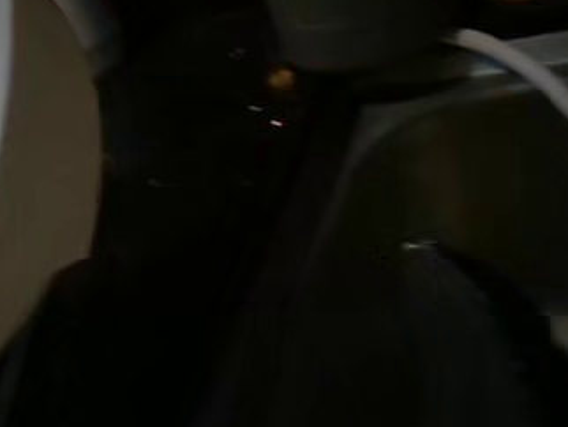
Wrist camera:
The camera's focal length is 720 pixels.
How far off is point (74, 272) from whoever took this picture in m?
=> 0.100
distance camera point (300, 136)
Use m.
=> 0.364
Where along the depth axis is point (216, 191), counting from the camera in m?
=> 0.341
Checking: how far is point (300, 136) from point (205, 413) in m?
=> 0.166
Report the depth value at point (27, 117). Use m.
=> 0.113
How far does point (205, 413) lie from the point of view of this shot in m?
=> 0.243
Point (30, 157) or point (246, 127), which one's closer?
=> point (30, 157)
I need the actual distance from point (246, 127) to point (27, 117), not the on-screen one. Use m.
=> 0.274
